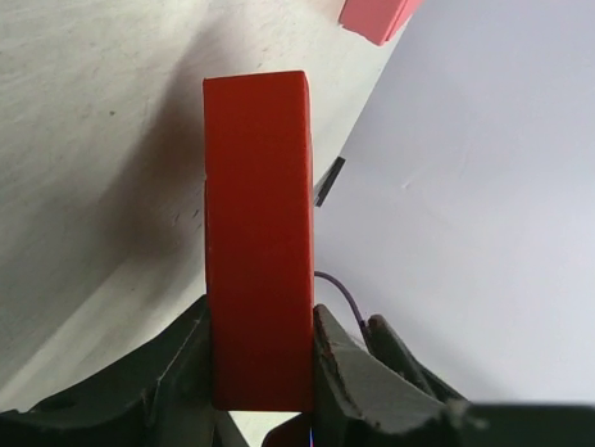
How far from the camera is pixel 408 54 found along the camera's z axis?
64.3 cm

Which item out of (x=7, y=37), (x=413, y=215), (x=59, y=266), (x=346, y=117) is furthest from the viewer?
(x=413, y=215)

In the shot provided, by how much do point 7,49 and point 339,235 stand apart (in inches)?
29.93

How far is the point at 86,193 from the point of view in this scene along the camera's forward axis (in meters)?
0.12

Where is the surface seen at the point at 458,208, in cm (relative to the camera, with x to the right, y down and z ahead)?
(22.7, -2.0, 72.3)

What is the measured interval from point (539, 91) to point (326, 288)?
1.472 ft

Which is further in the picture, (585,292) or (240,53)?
(585,292)

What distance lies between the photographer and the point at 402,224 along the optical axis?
30.33 inches

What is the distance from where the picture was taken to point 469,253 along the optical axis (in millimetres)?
749

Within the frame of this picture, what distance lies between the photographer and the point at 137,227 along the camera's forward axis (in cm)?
15.7

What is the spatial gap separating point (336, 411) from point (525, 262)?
28.60 inches

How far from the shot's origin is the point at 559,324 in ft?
2.46

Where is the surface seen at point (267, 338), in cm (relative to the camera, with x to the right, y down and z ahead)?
(-0.7, 2.8, 12.2)

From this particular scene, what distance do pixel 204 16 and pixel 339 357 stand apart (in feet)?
0.28

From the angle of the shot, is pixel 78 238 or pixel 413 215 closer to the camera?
pixel 78 238

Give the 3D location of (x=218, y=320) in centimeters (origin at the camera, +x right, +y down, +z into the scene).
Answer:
(-1.9, 2.4, 12.3)

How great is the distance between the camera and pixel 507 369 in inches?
32.62

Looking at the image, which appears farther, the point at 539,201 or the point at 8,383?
the point at 539,201

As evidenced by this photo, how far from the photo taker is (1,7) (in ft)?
0.22

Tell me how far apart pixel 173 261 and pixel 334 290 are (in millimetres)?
682

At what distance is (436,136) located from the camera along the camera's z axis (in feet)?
2.25

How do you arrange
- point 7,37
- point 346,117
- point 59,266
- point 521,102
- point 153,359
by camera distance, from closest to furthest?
1. point 7,37
2. point 153,359
3. point 59,266
4. point 346,117
5. point 521,102

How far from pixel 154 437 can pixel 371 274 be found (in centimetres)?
78.4
